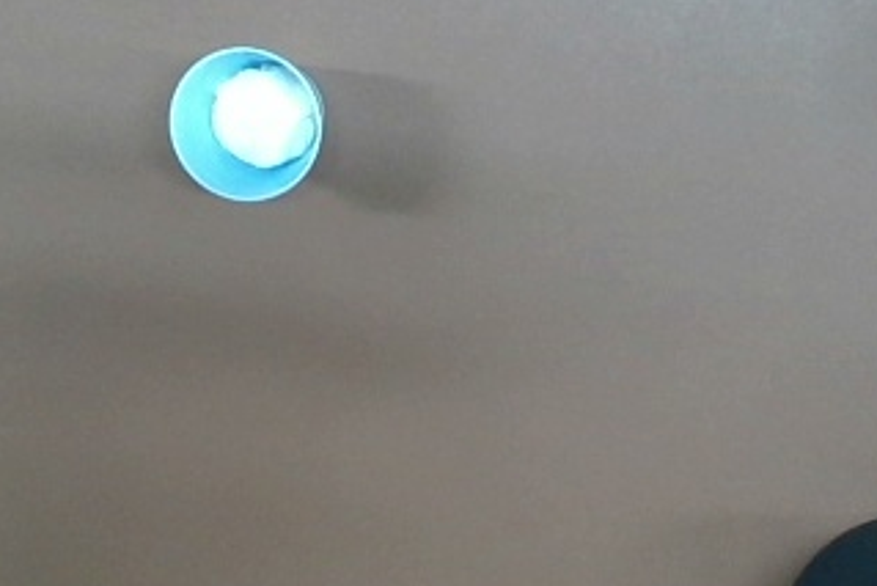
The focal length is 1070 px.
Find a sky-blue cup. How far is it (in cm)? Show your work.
Position in the image: (232, 177)
Opposite edges: (247, 48), (247, 202)
Size in pixels = 202 - 48 = 154 px
True size ~ 8.3 cm
Distance from the camera = focal length * true size / size in pixels = 1070 * 8.3 / 154 = 57.7 cm
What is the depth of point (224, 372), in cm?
64.5
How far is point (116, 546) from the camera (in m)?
0.68
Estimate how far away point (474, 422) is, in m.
0.64
